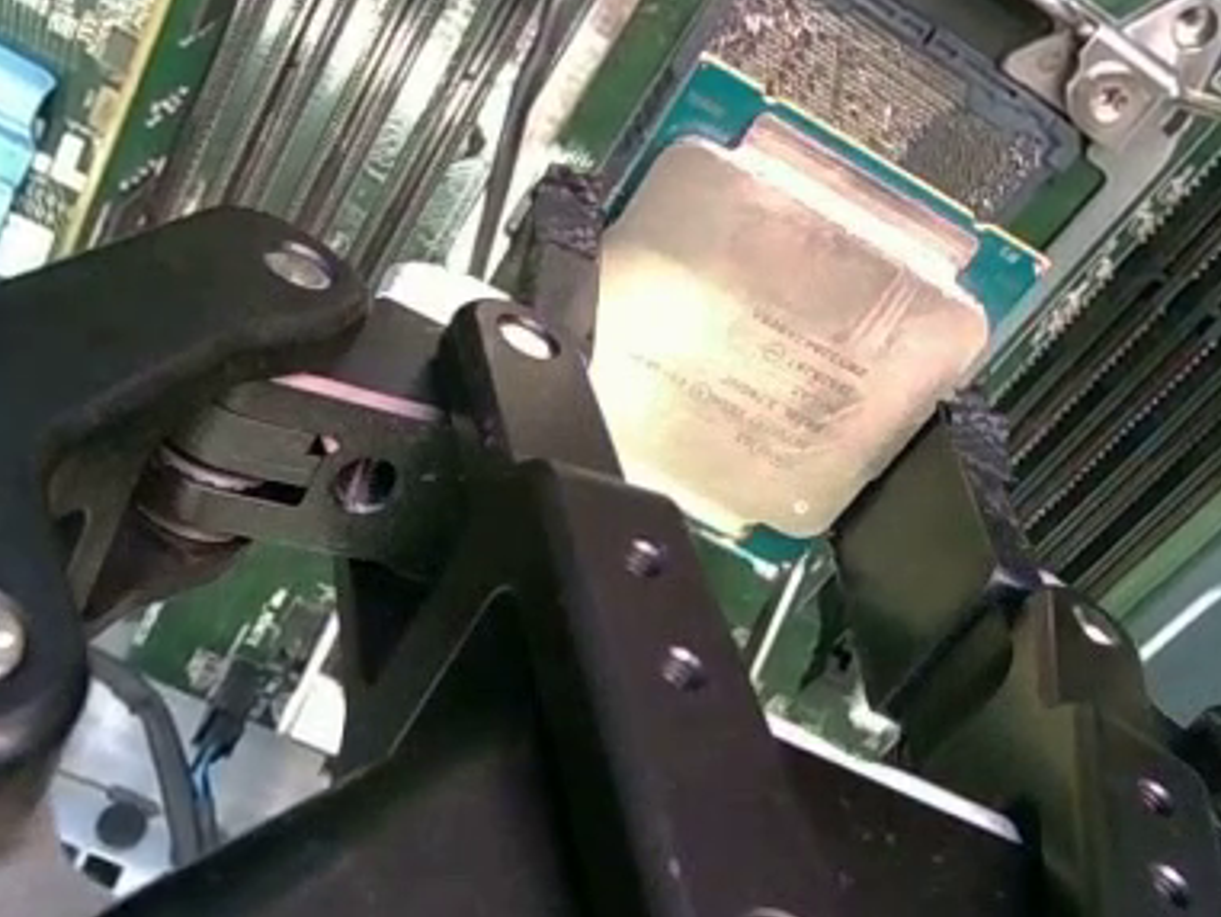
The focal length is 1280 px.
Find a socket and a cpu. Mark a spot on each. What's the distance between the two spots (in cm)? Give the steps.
Socket: at (892, 72), depth ≈ 16.2 cm
Cpu: at (818, 293), depth ≈ 13.7 cm
Gap across the image ≈ 3.4 cm
Depth gap = 16.2 − 13.7 = 2.5 cm
Total distance = √(gap across the image² + depth gap²) = √(3.4² + 2.5²) = 4.2 cm
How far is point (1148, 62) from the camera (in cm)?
15.8
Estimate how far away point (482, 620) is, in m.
0.090
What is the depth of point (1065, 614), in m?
0.121
